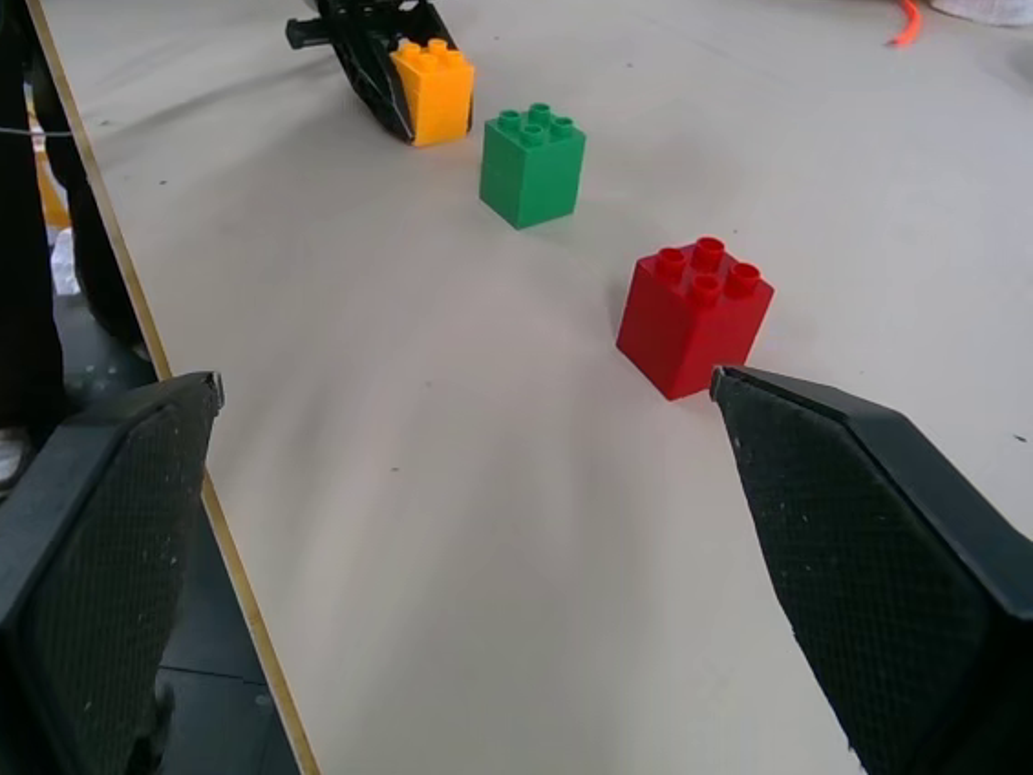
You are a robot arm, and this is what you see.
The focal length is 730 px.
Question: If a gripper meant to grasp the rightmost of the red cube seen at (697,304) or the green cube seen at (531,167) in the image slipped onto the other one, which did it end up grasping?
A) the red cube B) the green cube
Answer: B

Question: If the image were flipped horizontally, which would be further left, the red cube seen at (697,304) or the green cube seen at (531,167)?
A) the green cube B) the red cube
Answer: B

